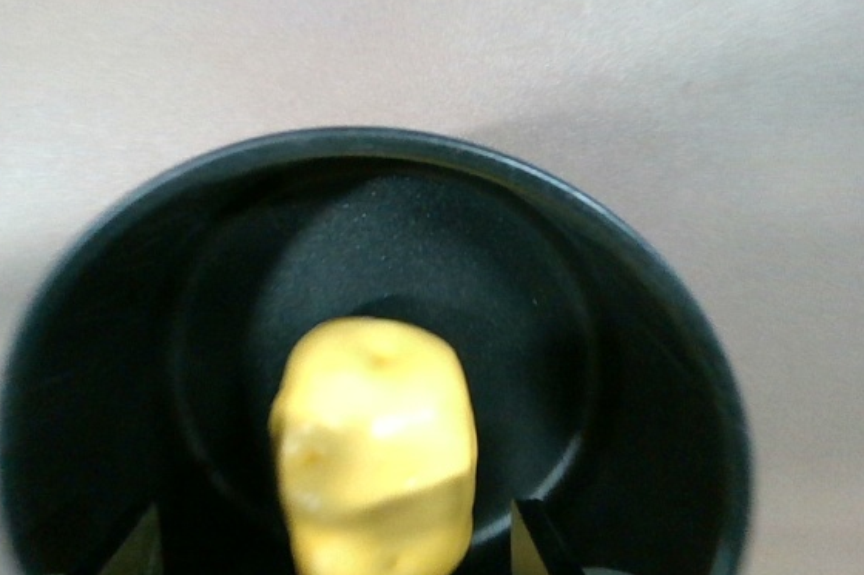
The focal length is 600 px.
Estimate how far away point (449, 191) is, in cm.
19.6
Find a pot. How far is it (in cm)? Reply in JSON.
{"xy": [619, 369], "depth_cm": 19.7}
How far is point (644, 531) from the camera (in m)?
0.170
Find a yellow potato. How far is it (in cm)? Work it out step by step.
Pixel: (375, 461)
Endpoints: (276, 479), (475, 457)
Span in pixels = sqrt((475 - 276)**2 + (479 - 457)**2) = 200 px
Physical span ~ 5.5 cm
Distance from the camera = focal length * physical span / span in pixels = 600 * 5.5 / 200 = 16.5 cm
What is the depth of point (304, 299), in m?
0.209
